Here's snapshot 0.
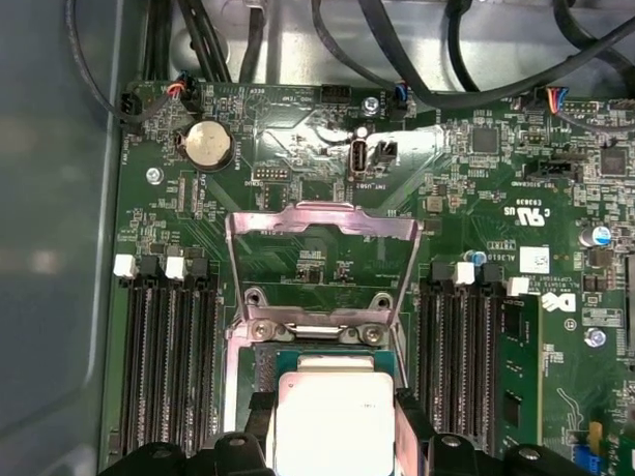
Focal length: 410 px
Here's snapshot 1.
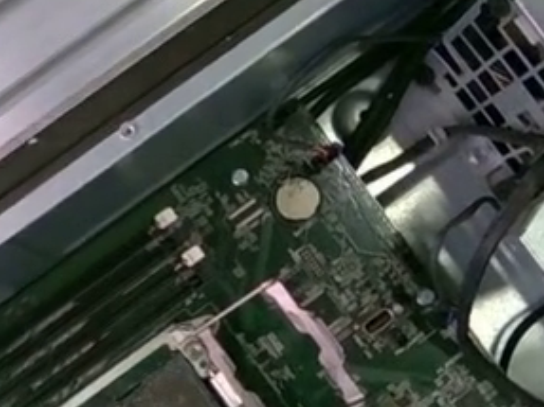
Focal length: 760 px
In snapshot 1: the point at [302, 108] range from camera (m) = 0.36
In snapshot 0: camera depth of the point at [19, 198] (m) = 0.12
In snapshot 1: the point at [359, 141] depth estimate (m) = 0.37
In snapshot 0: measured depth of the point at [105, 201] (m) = 0.17
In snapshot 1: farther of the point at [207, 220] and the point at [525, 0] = point at [207, 220]
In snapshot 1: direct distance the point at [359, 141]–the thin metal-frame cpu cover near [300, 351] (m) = 0.10
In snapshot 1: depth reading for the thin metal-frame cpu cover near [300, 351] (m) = 0.34
